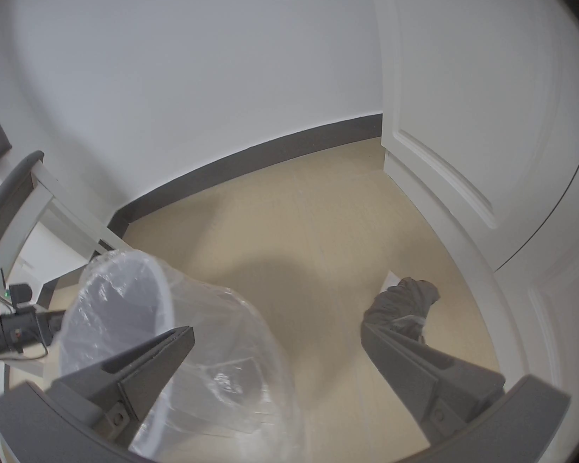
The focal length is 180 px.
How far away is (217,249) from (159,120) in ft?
1.511

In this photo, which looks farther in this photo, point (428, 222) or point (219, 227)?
point (219, 227)

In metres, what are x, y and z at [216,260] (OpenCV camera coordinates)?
(-0.186, 0.073, 0.439)

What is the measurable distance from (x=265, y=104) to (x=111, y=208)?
0.791 m

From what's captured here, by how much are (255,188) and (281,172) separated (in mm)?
106

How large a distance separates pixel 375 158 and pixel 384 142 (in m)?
0.138

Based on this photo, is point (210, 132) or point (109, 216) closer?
point (210, 132)

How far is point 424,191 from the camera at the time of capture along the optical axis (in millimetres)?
349

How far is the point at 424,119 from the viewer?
0.259 metres

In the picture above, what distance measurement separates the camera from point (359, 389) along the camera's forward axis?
0.216 m

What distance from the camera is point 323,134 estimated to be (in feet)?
1.956

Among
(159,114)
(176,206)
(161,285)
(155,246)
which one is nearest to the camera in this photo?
(161,285)

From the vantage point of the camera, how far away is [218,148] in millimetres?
567

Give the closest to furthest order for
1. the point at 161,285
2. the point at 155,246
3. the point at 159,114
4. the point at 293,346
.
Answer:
1. the point at 161,285
2. the point at 293,346
3. the point at 159,114
4. the point at 155,246

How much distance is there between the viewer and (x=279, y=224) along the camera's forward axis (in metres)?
0.467

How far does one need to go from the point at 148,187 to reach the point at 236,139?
0.410 metres

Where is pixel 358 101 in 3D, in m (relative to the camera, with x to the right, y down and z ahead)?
(0.236, -0.437, 0.524)

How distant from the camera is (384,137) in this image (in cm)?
41.2

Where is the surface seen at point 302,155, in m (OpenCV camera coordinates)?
(0.048, -0.280, 0.645)

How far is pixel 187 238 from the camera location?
51.8 cm

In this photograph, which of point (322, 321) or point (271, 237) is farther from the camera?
point (271, 237)

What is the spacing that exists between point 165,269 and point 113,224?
0.811 metres

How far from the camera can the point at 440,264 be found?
307 millimetres
